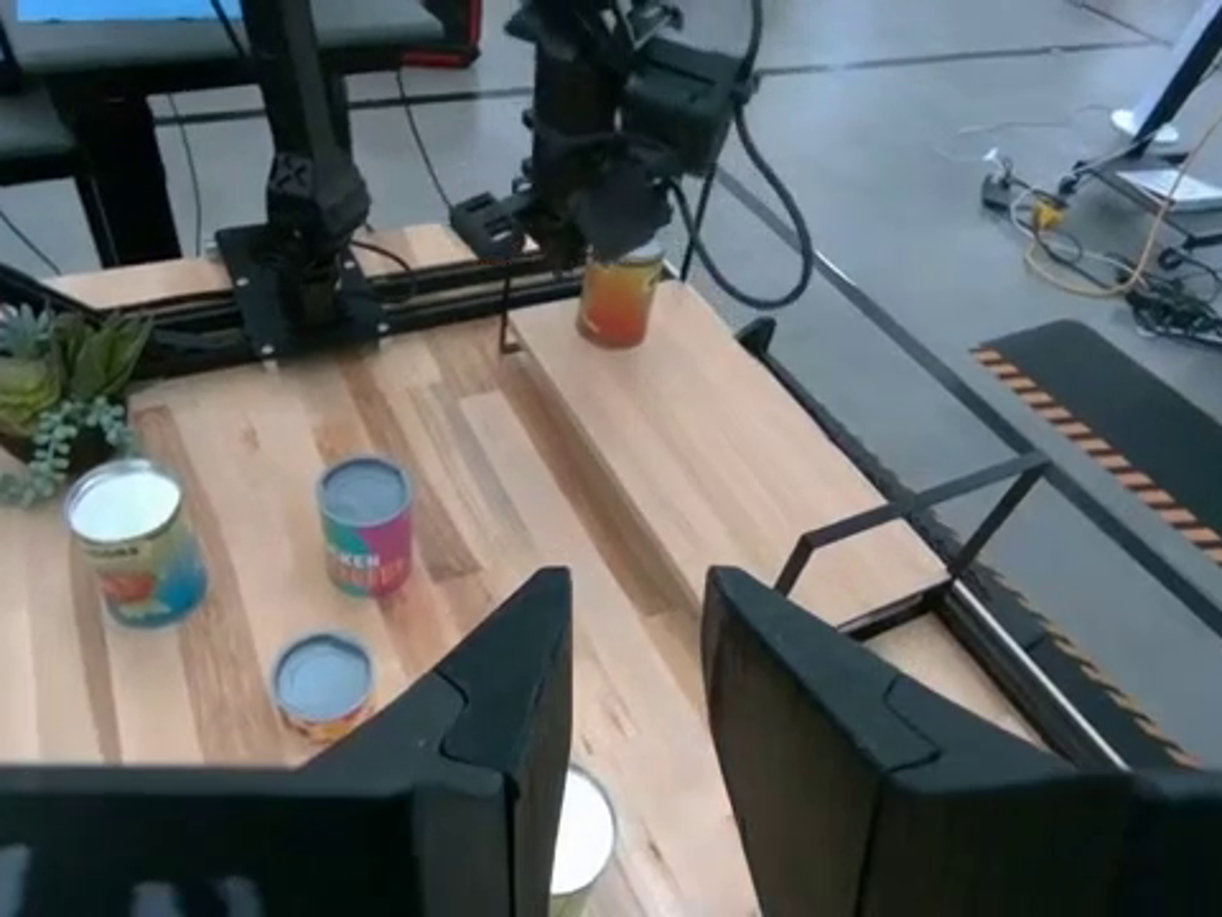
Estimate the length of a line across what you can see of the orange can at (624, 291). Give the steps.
Real size ≈ 6.5 cm
Opposite edges: (585, 281), (654, 300)
Size in pixels = √((654 − 585)² + (300 − 281)²) = 72 px
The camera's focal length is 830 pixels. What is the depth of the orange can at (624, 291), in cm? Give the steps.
Distance = focal length × real size ÷ size in pixels = 830 × 6.5 ÷ 72 = 74.9 cm
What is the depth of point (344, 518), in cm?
54.8
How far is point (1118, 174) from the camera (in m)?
3.177
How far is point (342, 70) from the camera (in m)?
0.986
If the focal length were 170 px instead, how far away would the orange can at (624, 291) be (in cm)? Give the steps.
Distance = focal length × real size ÷ size in pixels = 170 × 6.5 ÷ 72 = 15.3 cm
